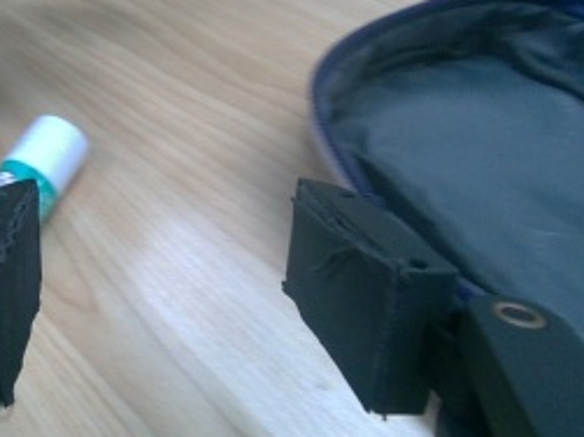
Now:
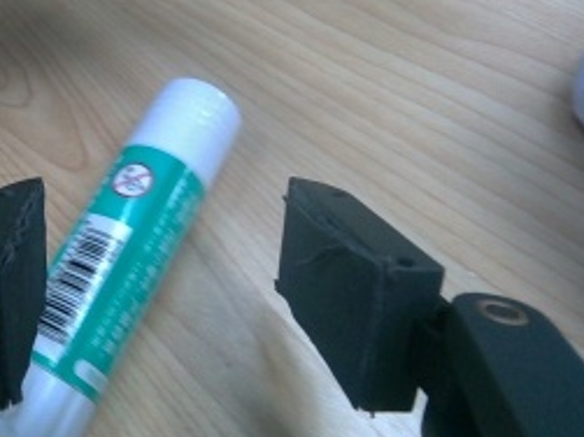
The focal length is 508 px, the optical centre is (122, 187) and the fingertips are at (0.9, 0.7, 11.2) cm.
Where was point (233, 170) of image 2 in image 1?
[85, 180]
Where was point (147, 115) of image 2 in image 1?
[20, 140]
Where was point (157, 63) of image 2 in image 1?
[46, 107]
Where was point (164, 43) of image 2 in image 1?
[53, 92]
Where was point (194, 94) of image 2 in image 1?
[52, 126]
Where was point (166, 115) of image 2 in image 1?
[32, 140]
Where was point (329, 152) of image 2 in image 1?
[155, 164]
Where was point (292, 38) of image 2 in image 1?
[143, 86]
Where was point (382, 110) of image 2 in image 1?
[195, 134]
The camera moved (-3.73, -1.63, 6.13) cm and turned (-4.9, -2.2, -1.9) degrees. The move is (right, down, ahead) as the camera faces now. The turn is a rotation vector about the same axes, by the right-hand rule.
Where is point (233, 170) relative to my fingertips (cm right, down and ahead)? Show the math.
Same point in image 1: (85, 180)
Lens distortion: small
Without the rotation = (85, 180) rotated by (4.9, 2.2, 1.9) degrees = (105, 136)
Shift in x = 105 − 233 = -128 px
Pixels from centre = 105 − 122 = -17 px
Depth = (focal length × move right − pixels from centre × move ahead) ÷ shift = (508 × (-3.73) − (-17) × 6.13) ÷ (-128) = (-1894.84 − (-104.21)) ÷ (-128) = -1790.63 ÷ (-128) = 14.0 cm
Right of the camera = (x − centre x) × depth ÷ focal length = (233 − 122) × 14.0 ÷ 508 = 3.1 cm
Down from the camera = (y − centre y) × depth ÷ focal length = (170 − 187) × 14.0 ÷ 508 = -0.5 cm
Offset = (right, down, depth) − fingertips = (3.1, -0.5, 14.0) − (0.9, 0.7, 11.2) = (2.2, -1.2, 2.8) cm
Between the fingers? no
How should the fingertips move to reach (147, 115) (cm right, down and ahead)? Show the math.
Same point in image 1: (20, 140)
Lens distortion: small
Without the rotation = (20, 140) rotated by (4.9, 2.2, 1.9) degrees = (41, 93)
Shift in x = 41 − 147 = -106 px
Pixels from centre = 41 − 122 = -81 px
Depth = (focal length × move right − pixels from centre × move ahead) ÷ shift = (508 × (-3.73) − (-81) × 6.13) ÷ (-106) = (-1894.84 − (-496.53)) ÷ (-106) = -1398.31 ÷ (-106) = 13.2 cm
Right of the camera = (x − centre x) × depth ÷ focal length = (147 − 122) × 13.2 ÷ 508 = 0.6 cm
Down from the camera = (y − centre y) × depth ÷ focal length = (115 − 187) × 13.2 ÷ 508 = -1.9 cm
Offset = (right, down, depth) − fingertips = (0.6, -1.9, 13.2) − (0.9, 0.7, 11.2) = (-0.3, -2.6, 2.0) cm
Between the fingers? no
